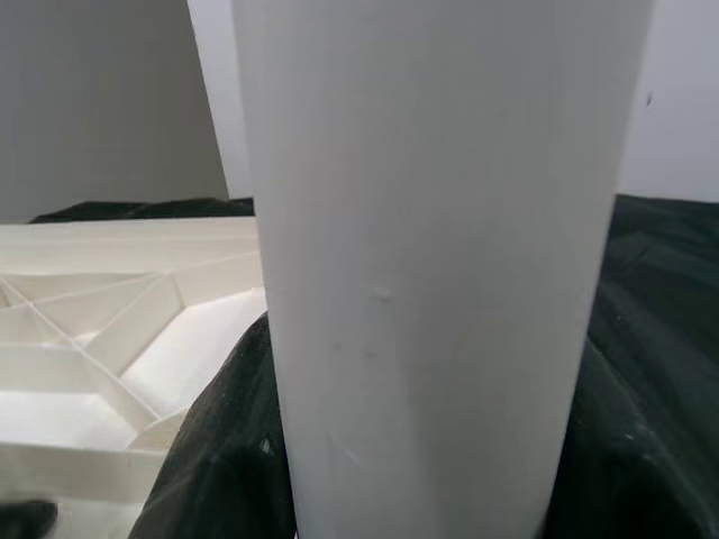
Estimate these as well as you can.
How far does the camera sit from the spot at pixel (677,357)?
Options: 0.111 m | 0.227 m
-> 0.227 m
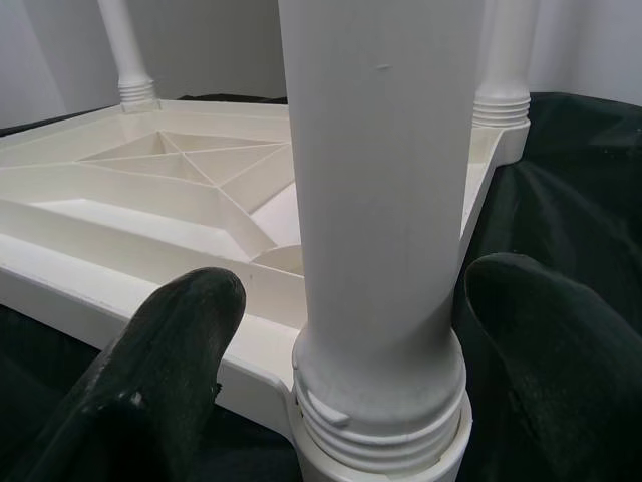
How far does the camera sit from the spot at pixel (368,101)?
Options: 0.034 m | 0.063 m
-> 0.063 m
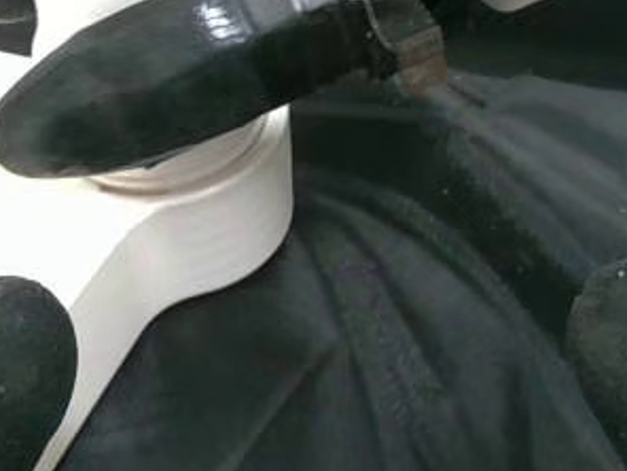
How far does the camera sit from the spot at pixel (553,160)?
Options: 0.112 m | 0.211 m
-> 0.211 m
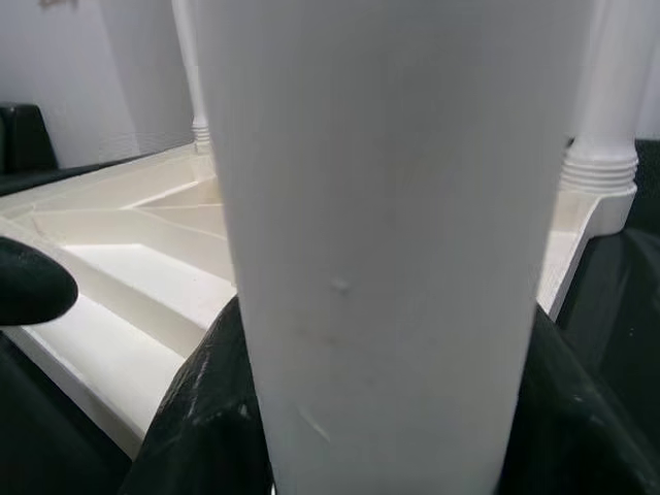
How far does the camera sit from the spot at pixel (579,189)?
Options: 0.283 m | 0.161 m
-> 0.283 m
